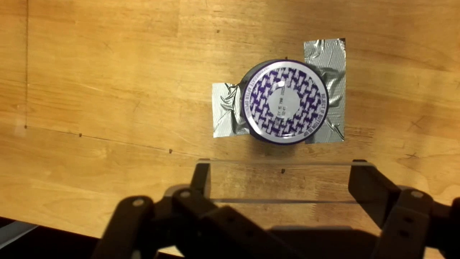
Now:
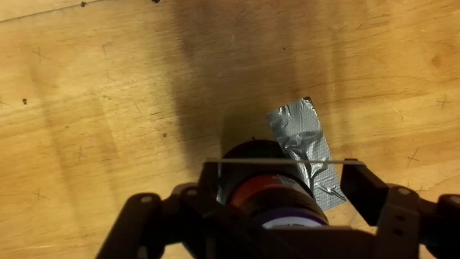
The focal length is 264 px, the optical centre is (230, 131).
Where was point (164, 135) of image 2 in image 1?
[218, 31]
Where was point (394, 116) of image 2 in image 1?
[411, 81]
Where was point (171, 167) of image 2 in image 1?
[213, 59]
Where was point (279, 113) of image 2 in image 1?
[315, 45]
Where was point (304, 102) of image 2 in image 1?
[339, 42]
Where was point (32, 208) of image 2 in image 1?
[98, 54]
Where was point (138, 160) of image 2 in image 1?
[190, 45]
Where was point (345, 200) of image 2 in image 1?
[343, 140]
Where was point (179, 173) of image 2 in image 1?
[217, 67]
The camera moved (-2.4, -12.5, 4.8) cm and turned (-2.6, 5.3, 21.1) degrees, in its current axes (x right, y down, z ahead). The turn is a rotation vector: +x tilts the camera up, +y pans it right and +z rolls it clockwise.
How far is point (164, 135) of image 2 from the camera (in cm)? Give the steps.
Match in image 1: (218, 31)
Lens distortion: small
With the camera's turn undone = (218, 31) rotated by (2.6, -5.3, -21.1) degrees = (155, 32)
Shift in y = 32 - 135 = -103 px
Pixels from centre = 32 - 131 = -99 px
Depth = (focal length × move down - pixels from centre × move ahead) / shift = (264 × (-12.5) - (-99) × 4.8) / (-103) = (-3300 - (-475.2)) / (-103) = -2824.8 / (-103) = 27.4 cm
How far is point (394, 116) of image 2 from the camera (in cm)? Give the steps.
Match in image 1: (411, 81)
Lens distortion: small
With the camera's turn undone = (411, 81) rotated by (2.6, -5.3, -21.1) degrees = (350, 16)
Shift in y = 16 - 116 = -100 px
Pixels from centre = 16 - 131 = -115 px
Depth = (focal length × move down - pixels from centre × move ahead) / shift = (264 × (-12.5) - (-115) × 4.8) / (-100) = (-3300 - (-552)) / (-100) = -2748 / (-100) = 27.5 cm
